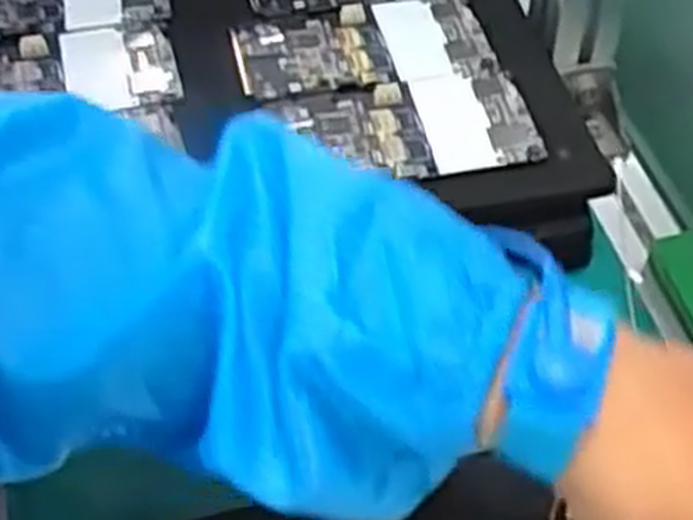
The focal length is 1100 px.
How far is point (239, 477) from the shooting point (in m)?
0.315

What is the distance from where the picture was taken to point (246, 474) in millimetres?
315

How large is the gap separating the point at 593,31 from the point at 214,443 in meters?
0.366

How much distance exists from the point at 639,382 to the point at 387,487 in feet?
0.262

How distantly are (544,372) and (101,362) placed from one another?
0.408 ft

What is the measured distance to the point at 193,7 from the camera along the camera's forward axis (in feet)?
2.060

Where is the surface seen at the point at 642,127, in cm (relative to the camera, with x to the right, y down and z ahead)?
(16.9, -7.5, 61.5)

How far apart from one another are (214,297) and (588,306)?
4.08 inches

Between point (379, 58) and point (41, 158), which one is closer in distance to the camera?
point (41, 158)

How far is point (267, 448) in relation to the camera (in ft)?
1.034

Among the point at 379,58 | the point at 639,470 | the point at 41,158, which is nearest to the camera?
the point at 639,470

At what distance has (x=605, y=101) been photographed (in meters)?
0.603

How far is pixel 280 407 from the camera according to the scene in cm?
31.2

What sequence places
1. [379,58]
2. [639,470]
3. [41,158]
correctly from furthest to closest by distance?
[379,58]
[41,158]
[639,470]

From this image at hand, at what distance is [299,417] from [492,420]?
2.06 inches

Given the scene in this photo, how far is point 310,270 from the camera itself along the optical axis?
29.1 cm

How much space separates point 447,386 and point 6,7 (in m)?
0.380

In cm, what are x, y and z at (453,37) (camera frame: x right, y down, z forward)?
(5.7, -11.9, 58.0)

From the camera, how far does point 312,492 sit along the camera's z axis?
0.316 m

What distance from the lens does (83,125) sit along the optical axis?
0.337 meters

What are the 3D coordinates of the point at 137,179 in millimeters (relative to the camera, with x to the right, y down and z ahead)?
(-62, -24, 336)
